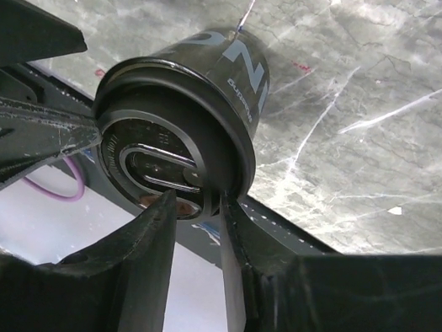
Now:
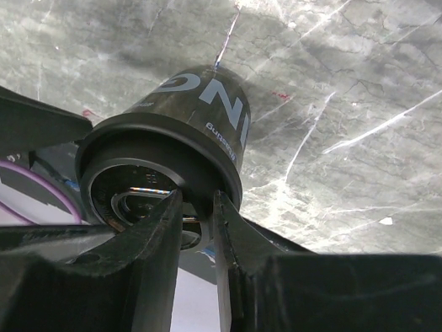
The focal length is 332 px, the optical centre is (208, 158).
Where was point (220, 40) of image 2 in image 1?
[245, 3]
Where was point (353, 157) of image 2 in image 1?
[369, 140]
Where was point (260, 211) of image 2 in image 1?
[266, 189]
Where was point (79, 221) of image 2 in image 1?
[82, 186]
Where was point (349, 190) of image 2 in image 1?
[361, 174]
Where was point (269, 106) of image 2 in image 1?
[289, 78]
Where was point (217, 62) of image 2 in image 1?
[240, 26]
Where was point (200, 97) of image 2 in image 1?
[224, 53]
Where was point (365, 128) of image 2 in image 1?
[386, 109]
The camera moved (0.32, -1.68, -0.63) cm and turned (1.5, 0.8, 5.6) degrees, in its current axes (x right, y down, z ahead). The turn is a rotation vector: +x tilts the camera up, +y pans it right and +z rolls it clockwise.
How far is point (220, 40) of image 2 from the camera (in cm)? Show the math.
In image 1: (245, 3)
Lens distortion: small
Corrected for the turn = (245, 3) rotated by (-1.5, -0.8, -5.6) degrees = (225, 11)
Disparity in y = 11 − 40 = -29 px
Pixels from centre = 11 − 158 = -147 px
Depth = (focal length × move down − pixels from centre × move ahead) / disparity = (332 × (-1.68) − (-147) × (-0.63)) / (-29) = (-557.76 − 92.61) / (-29) = -650.37 / (-29) = 22.4 cm
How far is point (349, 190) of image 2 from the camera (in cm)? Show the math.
In image 1: (361, 174)
Lens distortion: small
Corrected for the turn = (361, 174) rotated by (-1.5, -0.8, -5.6) degrees = (357, 168)
Disparity in y = 168 − 190 = -22 px
Pixels from centre = 168 − 158 = 10 px
Depth = (focal length × move down − pixels from centre × move ahead) / disparity = (332 × (-1.68) − 10 × (-0.63)) / (-22) = (-557.76 − (-6.3)) / (-22) = -551.46 / (-22) = 25.1 cm
